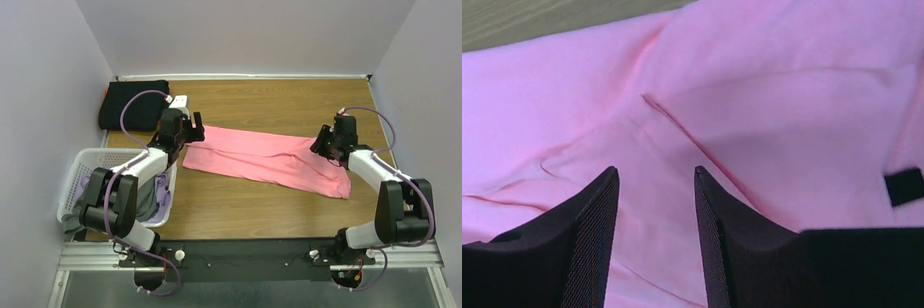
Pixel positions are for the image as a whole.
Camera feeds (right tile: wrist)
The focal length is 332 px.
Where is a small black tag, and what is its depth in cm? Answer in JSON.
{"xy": [905, 185], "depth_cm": 15.9}
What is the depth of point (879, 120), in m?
0.159
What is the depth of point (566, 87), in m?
0.211
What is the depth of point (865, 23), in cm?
15.1
